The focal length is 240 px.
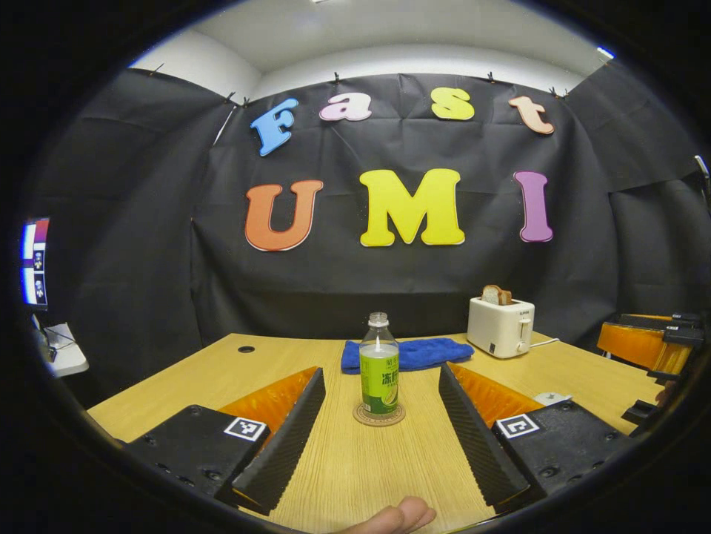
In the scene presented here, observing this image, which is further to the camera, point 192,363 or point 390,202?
point 390,202

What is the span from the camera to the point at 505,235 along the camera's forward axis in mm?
640

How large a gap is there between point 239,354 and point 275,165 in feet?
2.47

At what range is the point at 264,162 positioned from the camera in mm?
815

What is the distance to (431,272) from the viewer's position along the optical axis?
67.7cm

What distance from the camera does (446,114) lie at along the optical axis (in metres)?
0.70

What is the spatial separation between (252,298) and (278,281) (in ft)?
0.43

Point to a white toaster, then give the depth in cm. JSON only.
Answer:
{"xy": [501, 327], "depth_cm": 46.8}

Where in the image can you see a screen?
(35, 262)

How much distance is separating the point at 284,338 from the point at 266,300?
0.16m

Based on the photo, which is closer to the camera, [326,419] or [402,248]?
[326,419]

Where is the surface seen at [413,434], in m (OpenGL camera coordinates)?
(0.076, -0.275, -0.252)

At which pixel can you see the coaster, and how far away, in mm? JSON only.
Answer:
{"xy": [380, 415], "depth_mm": 297}

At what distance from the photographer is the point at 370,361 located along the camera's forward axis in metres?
0.29

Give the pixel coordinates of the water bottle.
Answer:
[380, 368]

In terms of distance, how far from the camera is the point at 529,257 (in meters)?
0.64

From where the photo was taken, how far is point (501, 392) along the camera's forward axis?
91 millimetres

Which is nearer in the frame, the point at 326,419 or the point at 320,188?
the point at 326,419

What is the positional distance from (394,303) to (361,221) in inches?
11.97

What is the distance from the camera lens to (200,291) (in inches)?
30.17

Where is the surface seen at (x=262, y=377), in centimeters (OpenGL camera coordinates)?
(-20.8, -26.9, -43.6)

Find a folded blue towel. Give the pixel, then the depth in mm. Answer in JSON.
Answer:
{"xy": [406, 354], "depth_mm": 533}
